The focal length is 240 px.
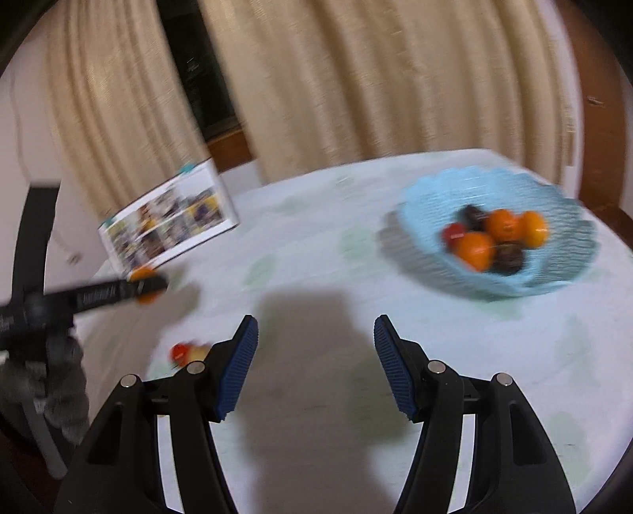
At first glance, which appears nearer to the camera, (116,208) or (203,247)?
(203,247)

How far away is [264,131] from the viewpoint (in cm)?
62.6

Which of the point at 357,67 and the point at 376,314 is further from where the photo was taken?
the point at 357,67

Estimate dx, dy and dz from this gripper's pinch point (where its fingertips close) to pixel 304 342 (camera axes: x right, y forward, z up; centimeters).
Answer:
(-0.9, 6.9, -3.4)

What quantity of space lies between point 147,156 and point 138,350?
1.992 ft

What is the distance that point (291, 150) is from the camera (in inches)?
27.11

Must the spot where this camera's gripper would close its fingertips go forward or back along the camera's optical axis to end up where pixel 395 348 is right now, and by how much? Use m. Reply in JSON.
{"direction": "back", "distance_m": 0.041}

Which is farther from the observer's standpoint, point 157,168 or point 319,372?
point 157,168

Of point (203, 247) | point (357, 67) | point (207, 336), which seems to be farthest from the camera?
point (357, 67)

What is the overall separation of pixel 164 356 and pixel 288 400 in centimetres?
16.5

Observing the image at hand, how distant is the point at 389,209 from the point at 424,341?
0.217 metres

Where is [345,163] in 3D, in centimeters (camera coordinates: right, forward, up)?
(10.1, 73.6, 30.8)

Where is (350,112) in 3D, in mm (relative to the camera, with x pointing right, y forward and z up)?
(112, 641, 447)

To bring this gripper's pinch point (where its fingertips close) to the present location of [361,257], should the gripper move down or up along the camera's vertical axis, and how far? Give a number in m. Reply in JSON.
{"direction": "up", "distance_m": 0.038}

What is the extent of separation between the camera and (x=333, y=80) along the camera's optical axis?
0.575 meters

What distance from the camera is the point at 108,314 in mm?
338

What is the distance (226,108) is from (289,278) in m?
0.834

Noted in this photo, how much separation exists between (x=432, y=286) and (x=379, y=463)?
156mm

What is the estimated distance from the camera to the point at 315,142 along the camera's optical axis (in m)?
0.620

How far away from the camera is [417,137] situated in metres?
0.606

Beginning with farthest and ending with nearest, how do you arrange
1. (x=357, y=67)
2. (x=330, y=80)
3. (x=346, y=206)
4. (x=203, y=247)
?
(x=330, y=80) > (x=357, y=67) > (x=203, y=247) > (x=346, y=206)

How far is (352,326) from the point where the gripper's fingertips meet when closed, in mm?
77

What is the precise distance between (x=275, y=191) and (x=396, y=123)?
465 millimetres

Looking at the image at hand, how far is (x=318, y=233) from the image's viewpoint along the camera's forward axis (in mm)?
333

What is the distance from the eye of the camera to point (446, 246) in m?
0.219

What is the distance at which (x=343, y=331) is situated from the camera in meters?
0.196

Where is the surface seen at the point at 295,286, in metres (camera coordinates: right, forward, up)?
(-0.020, 0.261, -0.029)
